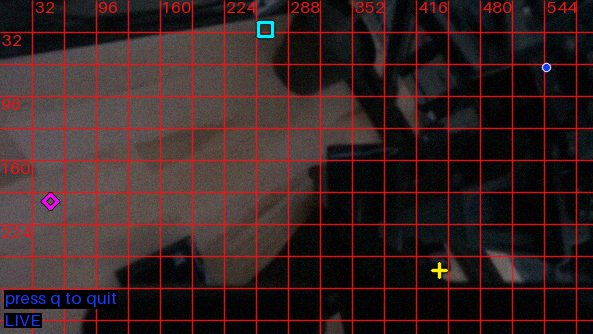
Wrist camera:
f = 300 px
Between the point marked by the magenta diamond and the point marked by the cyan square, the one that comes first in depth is the point marked by the magenta diamond.
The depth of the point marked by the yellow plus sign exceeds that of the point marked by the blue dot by 277 millimetres.
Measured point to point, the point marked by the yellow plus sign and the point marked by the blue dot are 352 millimetres apart.
